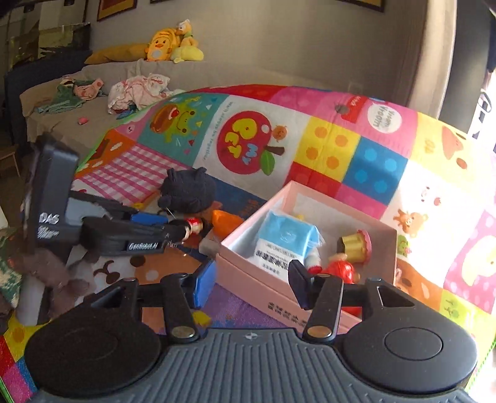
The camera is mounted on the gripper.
How wide is the dark plush toy at [188, 191], for grasping purposes? 3.4 inches
Distance of the dark plush toy at [188, 191] from the lens? 13.3 inches
Give the depth of the box relative to the camera. 8.9 inches
Distance of the dark plush toy at [188, 191] relative to the box at [271, 294]? 7.8 inches
